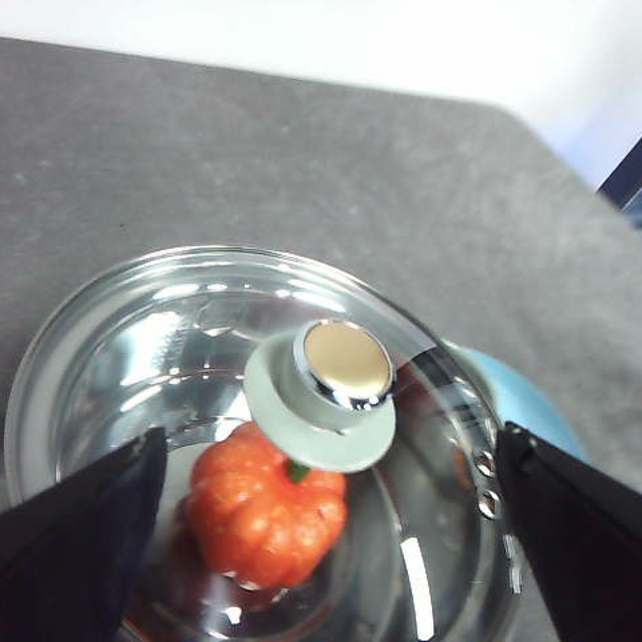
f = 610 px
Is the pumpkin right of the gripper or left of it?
left

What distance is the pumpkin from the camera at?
around 0.285 metres

